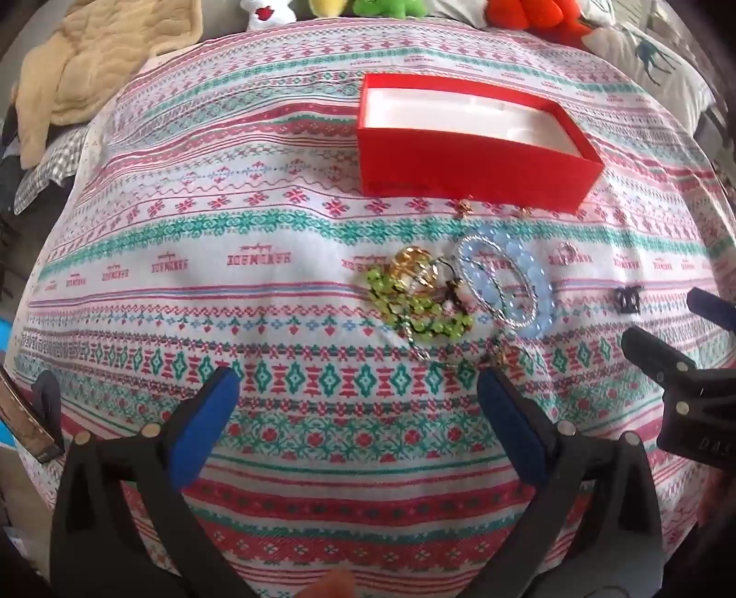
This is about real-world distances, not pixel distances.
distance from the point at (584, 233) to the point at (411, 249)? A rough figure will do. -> 15 cm.
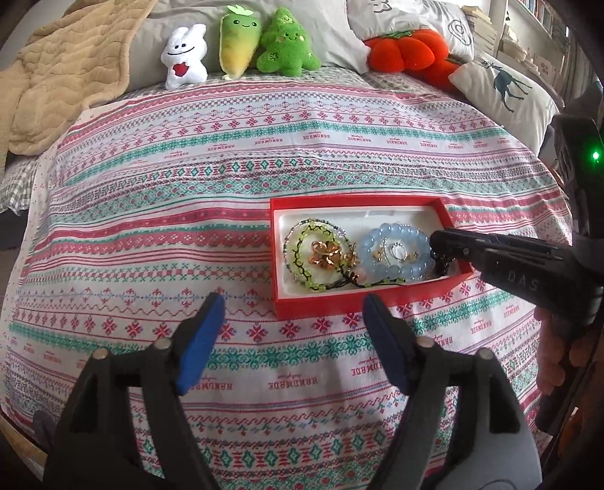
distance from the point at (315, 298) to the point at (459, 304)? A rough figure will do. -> 17 cm.
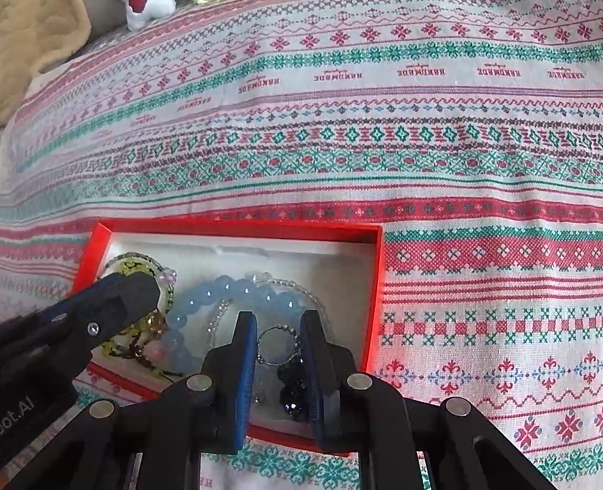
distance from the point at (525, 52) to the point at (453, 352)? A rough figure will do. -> 26 cm.
